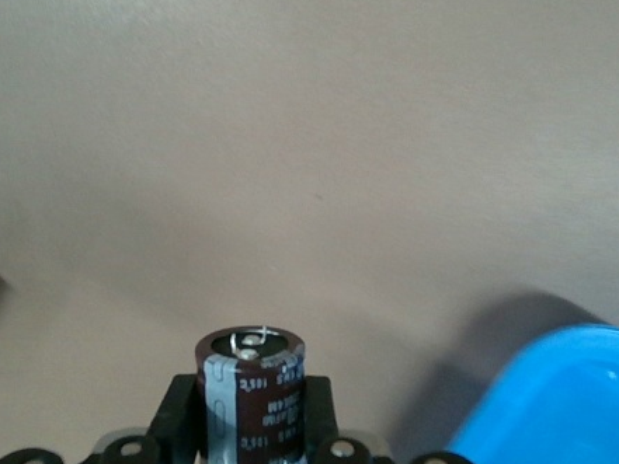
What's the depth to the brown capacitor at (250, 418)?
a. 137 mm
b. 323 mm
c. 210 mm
a.
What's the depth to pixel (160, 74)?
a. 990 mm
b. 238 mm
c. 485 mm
b.
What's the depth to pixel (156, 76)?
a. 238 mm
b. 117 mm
a.
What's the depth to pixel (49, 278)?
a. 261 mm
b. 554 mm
a.
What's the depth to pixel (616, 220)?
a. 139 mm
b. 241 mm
b.
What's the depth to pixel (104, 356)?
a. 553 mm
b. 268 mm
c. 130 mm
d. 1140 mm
b.
